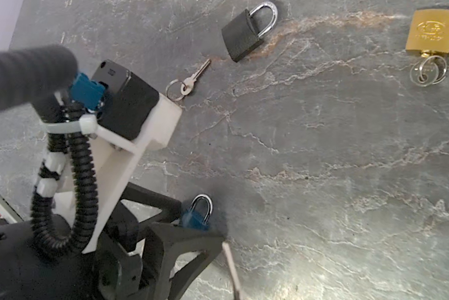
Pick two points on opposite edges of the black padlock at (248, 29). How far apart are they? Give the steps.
True size ~ 5.1 cm
Edge pixels: (226, 47), (276, 8)
Apparent size = sqrt((276 - 226)**2 + (47 - 8)**2) = 63 px
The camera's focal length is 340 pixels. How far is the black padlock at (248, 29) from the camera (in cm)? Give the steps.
Distance = focal length * true size / apparent size = 340 * 5.1 / 63 = 27.5 cm
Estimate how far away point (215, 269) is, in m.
0.27
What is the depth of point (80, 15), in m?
0.45
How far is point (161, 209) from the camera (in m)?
0.29
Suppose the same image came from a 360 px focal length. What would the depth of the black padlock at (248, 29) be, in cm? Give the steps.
Distance = focal length * true size / apparent size = 360 * 5.1 / 63 = 29.1 cm
